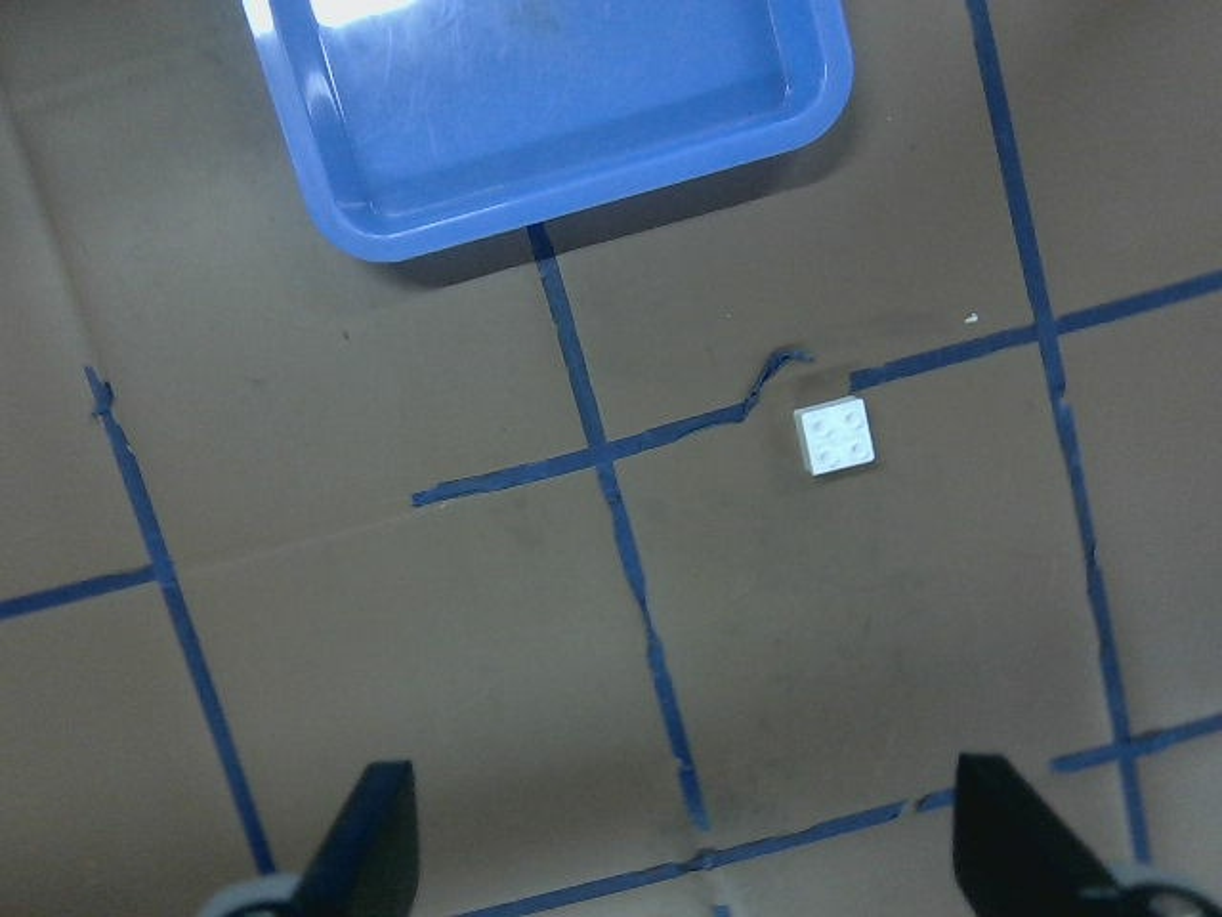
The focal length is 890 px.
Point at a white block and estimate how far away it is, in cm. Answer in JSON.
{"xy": [833, 430], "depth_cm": 44.4}
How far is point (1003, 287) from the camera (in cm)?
45.4
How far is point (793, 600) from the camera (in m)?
0.477
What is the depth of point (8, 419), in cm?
46.4
